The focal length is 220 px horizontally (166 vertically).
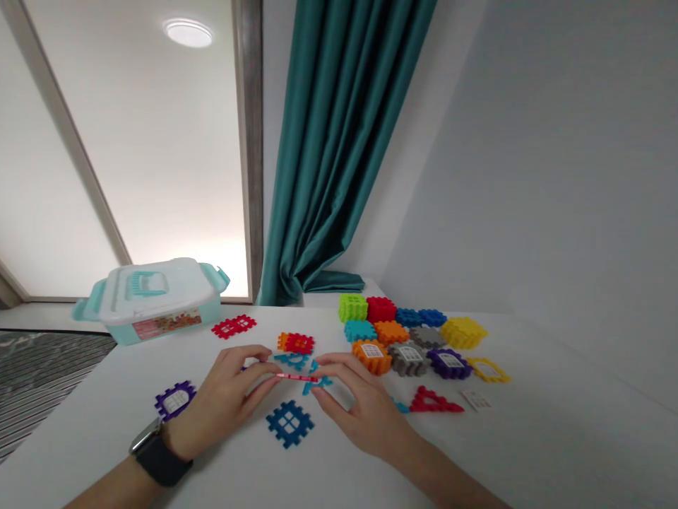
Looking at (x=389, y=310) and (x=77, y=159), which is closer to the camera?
(x=389, y=310)

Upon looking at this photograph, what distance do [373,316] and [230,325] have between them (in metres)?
0.31

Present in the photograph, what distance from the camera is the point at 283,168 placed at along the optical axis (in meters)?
0.76

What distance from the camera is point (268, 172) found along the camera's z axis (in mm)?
880

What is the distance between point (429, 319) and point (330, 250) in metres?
0.60

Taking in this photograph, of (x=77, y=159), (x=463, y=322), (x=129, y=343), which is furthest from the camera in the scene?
(x=77, y=159)

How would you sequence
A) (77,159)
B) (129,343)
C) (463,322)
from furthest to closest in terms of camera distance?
(77,159) → (463,322) → (129,343)

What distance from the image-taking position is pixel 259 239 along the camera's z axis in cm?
105.3

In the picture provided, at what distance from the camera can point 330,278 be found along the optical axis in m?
1.13

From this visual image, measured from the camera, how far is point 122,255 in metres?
1.01

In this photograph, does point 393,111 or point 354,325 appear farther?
point 393,111

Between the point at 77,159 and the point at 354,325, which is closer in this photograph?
the point at 354,325

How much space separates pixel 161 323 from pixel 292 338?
0.868 feet

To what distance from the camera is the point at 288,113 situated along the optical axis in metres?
0.67

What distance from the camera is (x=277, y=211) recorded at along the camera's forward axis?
0.83 m

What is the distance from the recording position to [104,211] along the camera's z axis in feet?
2.79

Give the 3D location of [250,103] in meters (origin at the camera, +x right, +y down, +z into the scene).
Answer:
(-0.306, -0.708, 0.722)

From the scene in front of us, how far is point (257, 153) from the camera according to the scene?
825mm

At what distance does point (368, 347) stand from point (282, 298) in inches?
35.75

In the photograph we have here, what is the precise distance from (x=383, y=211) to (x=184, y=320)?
1044mm

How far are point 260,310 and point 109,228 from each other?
3.784ft

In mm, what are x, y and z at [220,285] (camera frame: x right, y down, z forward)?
(-240, 86, 413)

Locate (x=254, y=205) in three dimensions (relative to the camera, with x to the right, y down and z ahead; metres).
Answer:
(-0.376, -0.297, 0.942)
